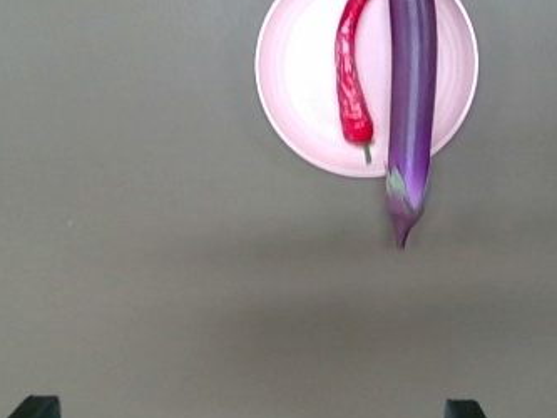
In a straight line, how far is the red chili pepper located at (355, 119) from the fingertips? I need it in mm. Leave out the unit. 429
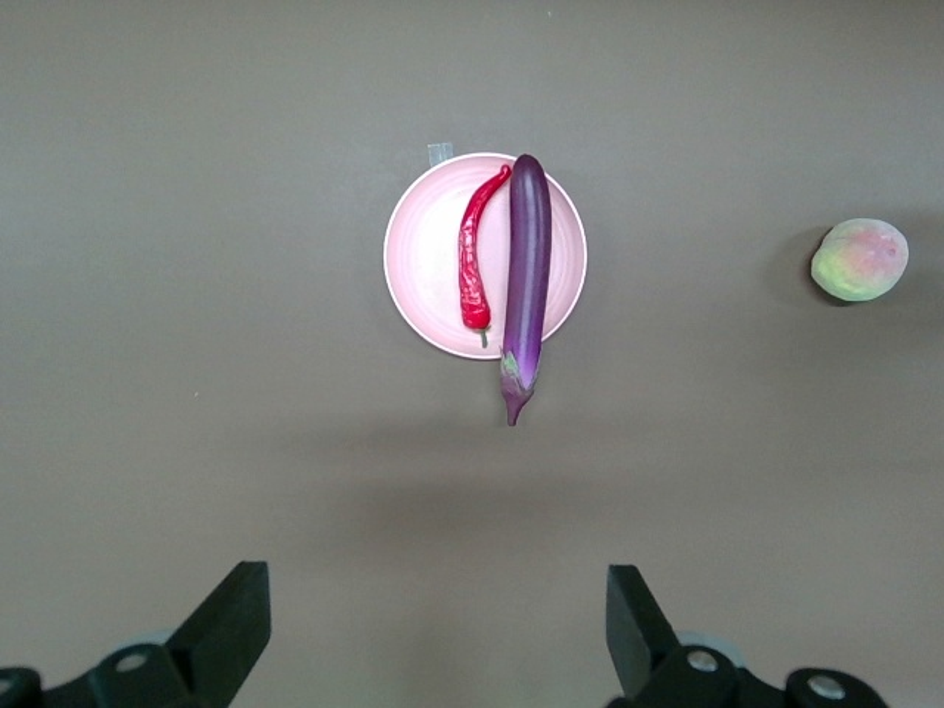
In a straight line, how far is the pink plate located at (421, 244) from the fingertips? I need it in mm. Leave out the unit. 437
